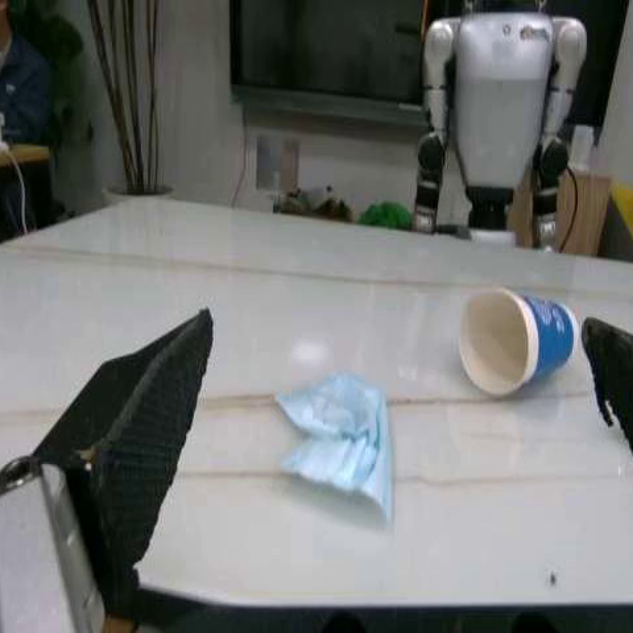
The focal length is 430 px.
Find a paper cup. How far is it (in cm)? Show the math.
Pixel: (517, 336)
Opposite edges: (460, 332), (567, 359)
Size in pixels = sqrt((567 - 460)**2 + (359 - 332)**2) = 110 px
Actual size ~ 11.5 cm
Distance from the camera = focal length * actual size / size in pixels = 430 * 11.5 / 110 = 45.0 cm
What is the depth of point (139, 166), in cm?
242.4
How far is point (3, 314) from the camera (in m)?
0.49
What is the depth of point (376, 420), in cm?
36.3
